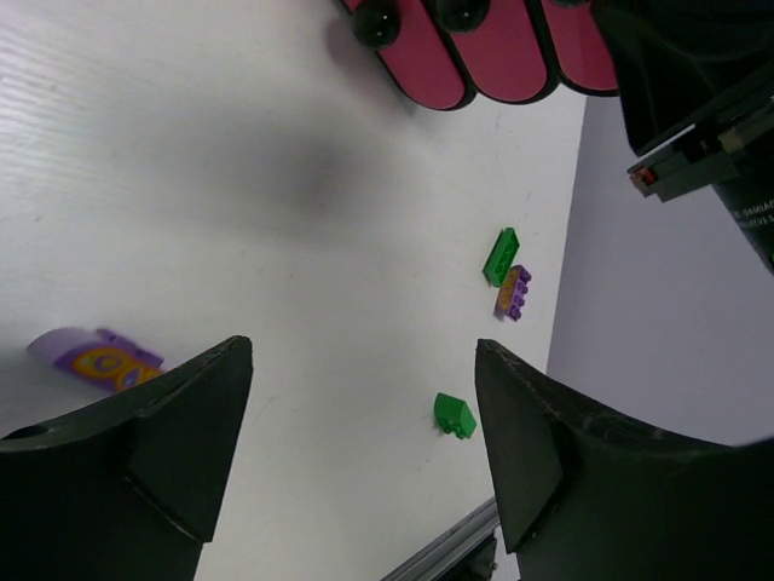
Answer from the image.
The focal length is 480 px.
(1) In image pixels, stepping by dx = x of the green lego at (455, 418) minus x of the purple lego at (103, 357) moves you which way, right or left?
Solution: right
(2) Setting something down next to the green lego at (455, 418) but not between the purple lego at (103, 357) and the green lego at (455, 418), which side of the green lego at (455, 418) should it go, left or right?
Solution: right
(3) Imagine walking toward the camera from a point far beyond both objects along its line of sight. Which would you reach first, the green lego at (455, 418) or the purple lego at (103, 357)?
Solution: the green lego
